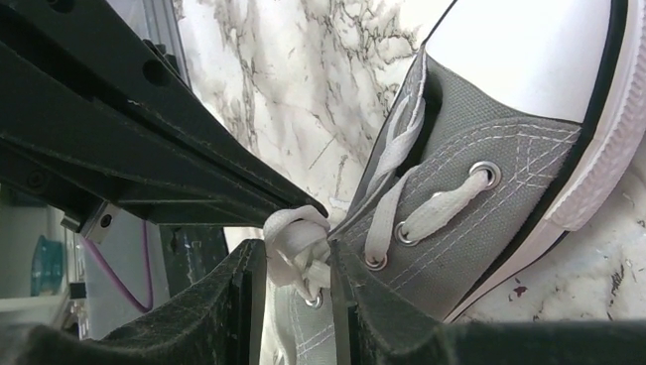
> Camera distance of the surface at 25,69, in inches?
Approximately 4.4 in.
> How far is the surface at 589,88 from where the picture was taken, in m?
Somewhere near 0.122 m.
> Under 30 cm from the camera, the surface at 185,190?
Yes
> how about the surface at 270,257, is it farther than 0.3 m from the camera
No
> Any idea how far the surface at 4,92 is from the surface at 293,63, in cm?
Just about 21.1 cm.
